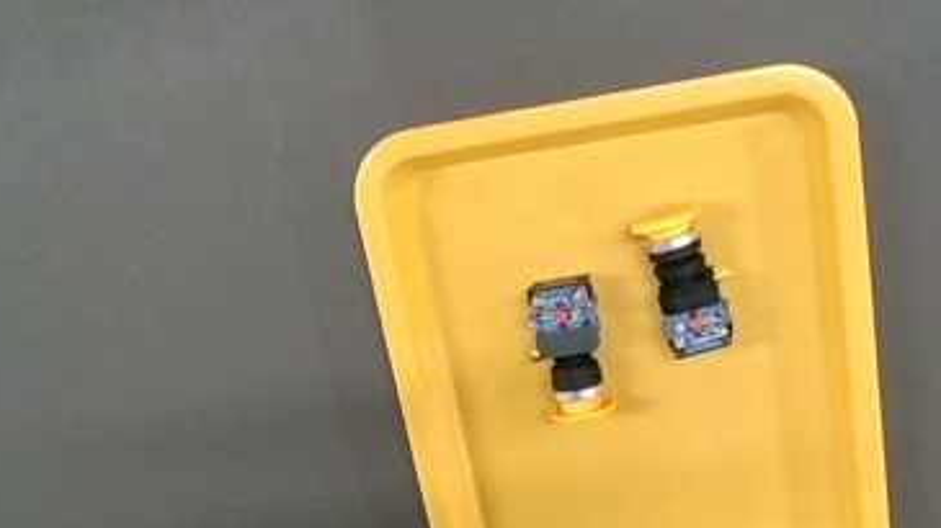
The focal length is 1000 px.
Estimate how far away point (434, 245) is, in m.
0.57
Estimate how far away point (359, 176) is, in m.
0.54
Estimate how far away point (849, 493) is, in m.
0.57
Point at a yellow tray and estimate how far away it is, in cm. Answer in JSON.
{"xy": [705, 524], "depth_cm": 60.9}
